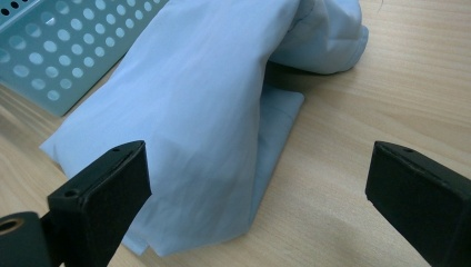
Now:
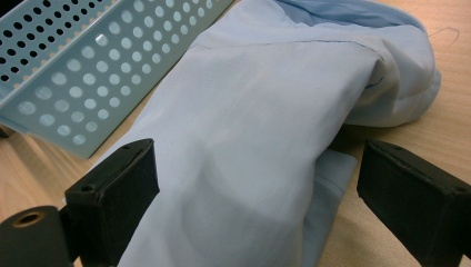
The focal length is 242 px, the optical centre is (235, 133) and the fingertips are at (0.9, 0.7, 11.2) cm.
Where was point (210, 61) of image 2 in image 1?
[182, 10]
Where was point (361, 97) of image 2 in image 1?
[292, 27]
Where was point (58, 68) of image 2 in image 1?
[33, 19]
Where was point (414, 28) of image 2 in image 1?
out of view
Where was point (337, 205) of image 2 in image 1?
[288, 131]
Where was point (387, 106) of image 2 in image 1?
[321, 43]
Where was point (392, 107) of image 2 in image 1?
[326, 46]
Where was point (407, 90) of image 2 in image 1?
[337, 32]
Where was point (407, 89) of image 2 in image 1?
[337, 31]
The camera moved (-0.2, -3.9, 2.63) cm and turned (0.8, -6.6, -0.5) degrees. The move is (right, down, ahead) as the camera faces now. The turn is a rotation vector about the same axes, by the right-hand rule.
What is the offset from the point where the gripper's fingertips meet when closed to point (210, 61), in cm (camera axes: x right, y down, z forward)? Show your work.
Match in image 1: (182, 10)
Lens distortion: small
Corrected for the turn = (182, 10) rotated by (-0.8, 6.6, 0.5) degrees = (212, 16)
Shift in y = 16 − 61 = -45 px
Pixels from centre = 16 − 133 = -117 px
Depth = (focal length × move down − pixels from centre × move ahead) / shift = (242 × (-3.9) − (-117) × 2.63) / (-45) = (-943.8 − (-307.71)) / (-45) = -636.09 / (-45) = 14.1 cm
Right of the camera = (x − centre x) × depth / focal length = (210 − 235) × 14.1 / 242 = -1.5 cm
Down from the camera = (y − centre y) × depth / focal length = (61 − 133) × 14.1 / 242 = -4.2 cm
Offset = (right, down, depth) − fingertips = (-1.5, -4.2, 14.1) − (0.9, 0.7, 11.2) = (-2.4, -4.9, 2.9) cm
If I closed now, would that point be between the fingertips? no
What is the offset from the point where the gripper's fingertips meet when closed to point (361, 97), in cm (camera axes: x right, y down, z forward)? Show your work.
Match in image 1: (292, 27)
Lens distortion: small
Corrected for the turn = (292, 27) rotated by (-0.8, 6.6, 0.5) degrees = (323, 28)
Shift in y = 28 − 97 = -69 px
Pixels from centre = 28 − 133 = -105 px
Depth = (focal length × move down − pixels from centre × move ahead) / shift = (242 × (-3.9) − (-105) × 2.63) / (-69) = (-943.8 − (-276.15)) / (-69) = -667.65 / (-69) = 9.7 cm
Right of the camera = (x − centre x) × depth / focal length = (361 − 235) × 9.7 / 242 = 5.1 cm
Down from the camera = (y − centre y) × depth / focal length = (97 − 133) × 9.7 / 242 = -1.4 cm
Offset = (right, down, depth) − fingertips = (5.1, -1.4, 9.7) − (0.9, 0.7, 11.2) = (4.2, -2.1, -1.5) cm
If I closed now, would that point be between the fingertips? no
